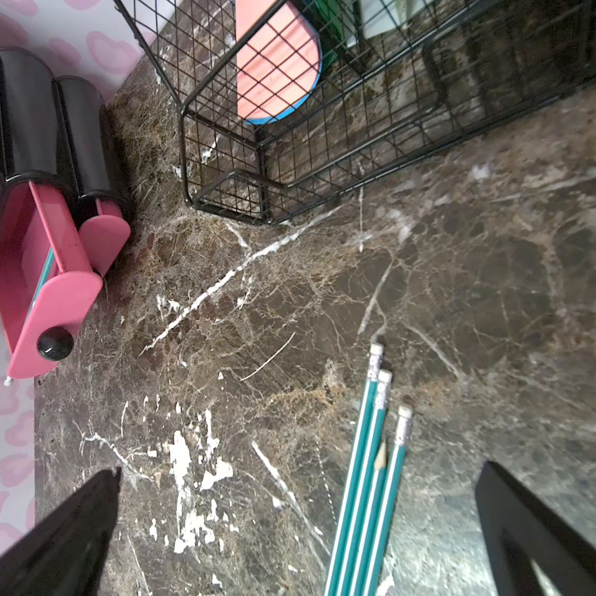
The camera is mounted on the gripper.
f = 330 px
> What distance separates the teal pencils located at column 368, row 465 from the camera? (Unit: cm) Digits only.
19.0
> How far must the arm move sideways so the gripper is aligned with the teal pencils located at column 368, row 465? (Unit: cm) Digits only. Positive means right.
4.5
